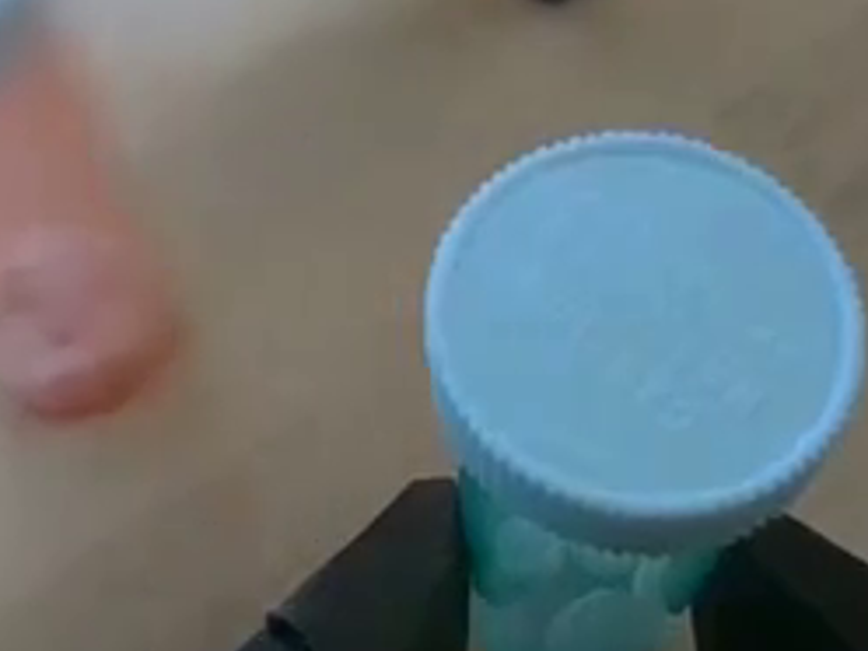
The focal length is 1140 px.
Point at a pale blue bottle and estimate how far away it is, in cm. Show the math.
Pixel: (645, 320)
Endpoints: (448, 440), (863, 371)
Span in the image = √((863 - 448)² + (440 - 371)²) = 421 px
Real span ≈ 2.5 cm
Depth = focal length · real span / span in the image = 1140 · 2.5 / 421 = 6.8 cm
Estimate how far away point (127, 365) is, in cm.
12.2
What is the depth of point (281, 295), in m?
0.13
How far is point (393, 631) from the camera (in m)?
0.07
